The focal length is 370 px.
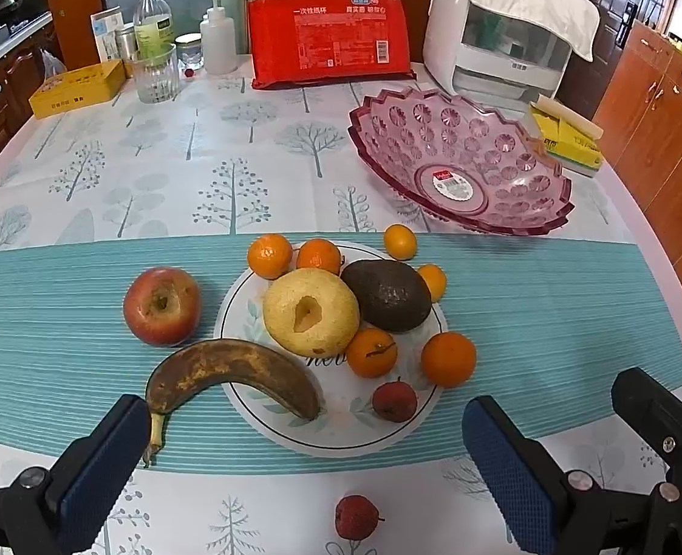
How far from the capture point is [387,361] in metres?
0.279

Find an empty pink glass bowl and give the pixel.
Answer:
(463, 164)

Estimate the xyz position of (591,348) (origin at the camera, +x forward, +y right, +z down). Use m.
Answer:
(0.338, 0.277, 0.073)

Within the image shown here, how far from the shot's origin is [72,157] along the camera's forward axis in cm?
42.5

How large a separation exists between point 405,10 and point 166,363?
0.752m

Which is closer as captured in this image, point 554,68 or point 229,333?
point 229,333

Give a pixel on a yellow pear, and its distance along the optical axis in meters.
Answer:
(310, 311), 0.271 meters

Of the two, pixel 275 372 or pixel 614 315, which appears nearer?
pixel 275 372

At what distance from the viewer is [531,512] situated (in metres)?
0.066

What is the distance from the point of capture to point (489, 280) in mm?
372

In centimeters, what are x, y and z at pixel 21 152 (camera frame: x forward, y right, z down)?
(43.3, -53.2, -22.3)

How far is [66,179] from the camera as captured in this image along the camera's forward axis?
0.398 m

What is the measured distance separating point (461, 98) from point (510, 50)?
0.200m

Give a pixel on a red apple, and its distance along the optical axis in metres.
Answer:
(163, 305), 0.262 metres

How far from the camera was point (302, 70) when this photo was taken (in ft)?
1.752

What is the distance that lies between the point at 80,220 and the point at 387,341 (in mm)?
367

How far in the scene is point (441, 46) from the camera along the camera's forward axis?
562 mm

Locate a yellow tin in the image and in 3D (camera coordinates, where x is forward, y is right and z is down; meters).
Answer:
(78, 88), at (0.486, -0.461, -0.353)

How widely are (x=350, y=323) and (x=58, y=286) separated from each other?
0.300 m

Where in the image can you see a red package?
(330,42)

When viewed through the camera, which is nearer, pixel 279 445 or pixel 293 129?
pixel 279 445

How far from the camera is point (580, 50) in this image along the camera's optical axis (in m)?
0.481

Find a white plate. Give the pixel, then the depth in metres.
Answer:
(348, 441), 0.265 metres
